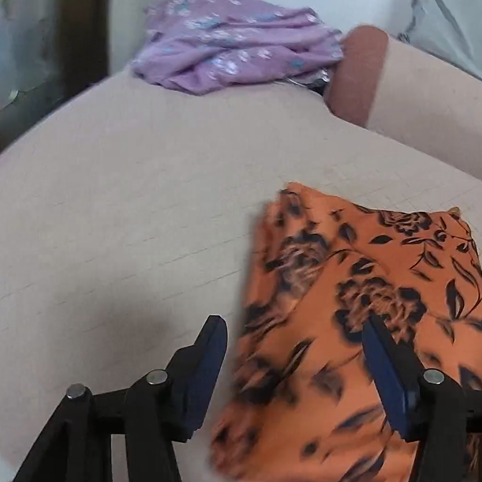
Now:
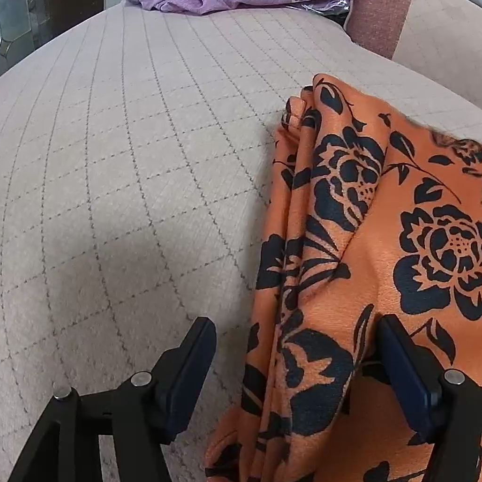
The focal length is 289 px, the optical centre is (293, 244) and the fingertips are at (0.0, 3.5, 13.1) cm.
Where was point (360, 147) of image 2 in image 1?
[310, 243]
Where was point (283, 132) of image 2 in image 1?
[262, 228]
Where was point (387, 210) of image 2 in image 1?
[325, 283]
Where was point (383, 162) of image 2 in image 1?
[326, 251]
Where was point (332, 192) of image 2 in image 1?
[287, 276]
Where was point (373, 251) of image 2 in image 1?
[310, 312]
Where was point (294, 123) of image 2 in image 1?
[269, 222]
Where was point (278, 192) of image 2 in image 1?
[254, 277]
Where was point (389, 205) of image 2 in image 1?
[327, 280]
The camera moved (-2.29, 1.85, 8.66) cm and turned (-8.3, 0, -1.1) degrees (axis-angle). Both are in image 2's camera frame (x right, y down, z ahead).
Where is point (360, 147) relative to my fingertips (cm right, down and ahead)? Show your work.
Same point in image 1: (310, 243)
Lens distortion: too large to triangulate
Estimated depth ≈ 14.5 cm
Right of the camera ≈ 3.6 cm
Down from the camera ≈ -5.2 cm
Offset = (right, down, depth) - fingertips = (3.6, -5.2, 14.5) - (0.0, 3.5, 13.1) = (3.6, -8.7, 1.4) cm
Between the fingers? no
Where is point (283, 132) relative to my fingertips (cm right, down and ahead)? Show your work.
Same point in image 1: (262, 228)
Lens distortion: too large to triangulate
Estimated depth ≈ 16.9 cm
Right of the camera ≈ -0.6 cm
Down from the camera ≈ -6.9 cm
Offset = (right, down, depth) - fingertips = (-0.6, -6.9, 16.9) - (0.0, 3.5, 13.1) = (-0.6, -10.4, 3.8) cm
Between the fingers? no
